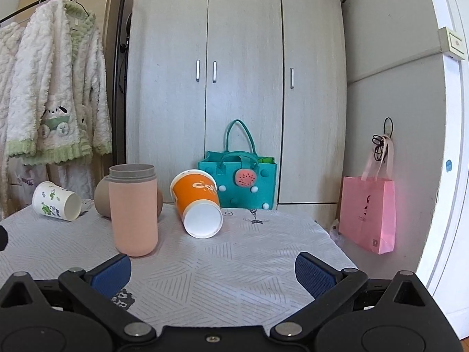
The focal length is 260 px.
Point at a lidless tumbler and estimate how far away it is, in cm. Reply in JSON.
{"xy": [133, 211], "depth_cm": 29.0}
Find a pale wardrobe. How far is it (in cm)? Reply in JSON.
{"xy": [237, 79], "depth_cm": 102.5}
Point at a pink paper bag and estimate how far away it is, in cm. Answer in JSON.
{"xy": [368, 214], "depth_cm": 83.2}
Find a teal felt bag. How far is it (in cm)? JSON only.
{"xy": [238, 182], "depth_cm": 92.0}
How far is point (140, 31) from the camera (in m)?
0.931
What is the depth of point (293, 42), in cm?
98.7
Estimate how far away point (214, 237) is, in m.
0.386
